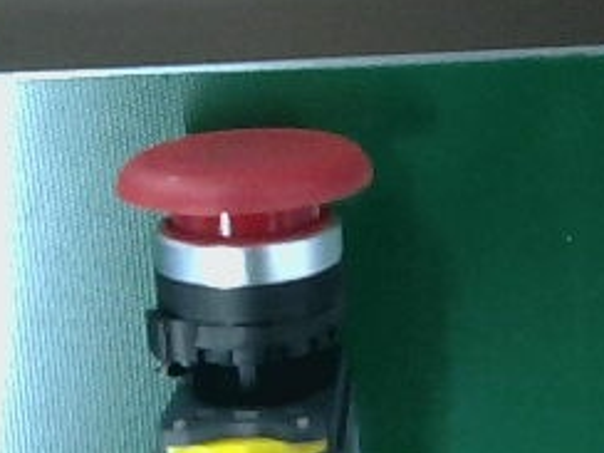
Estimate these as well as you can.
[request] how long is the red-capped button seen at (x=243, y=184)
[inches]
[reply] 1.6
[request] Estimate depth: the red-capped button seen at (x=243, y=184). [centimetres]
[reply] 17.5
